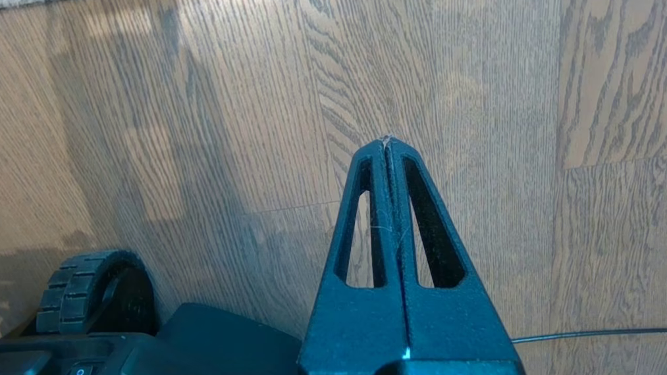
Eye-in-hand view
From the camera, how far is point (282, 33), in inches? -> 16.8in
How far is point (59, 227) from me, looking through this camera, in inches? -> 21.8in
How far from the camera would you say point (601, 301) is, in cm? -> 54.7cm
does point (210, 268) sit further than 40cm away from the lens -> yes
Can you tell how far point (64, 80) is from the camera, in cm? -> 46.4cm
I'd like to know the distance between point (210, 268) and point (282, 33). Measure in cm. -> 31.6cm
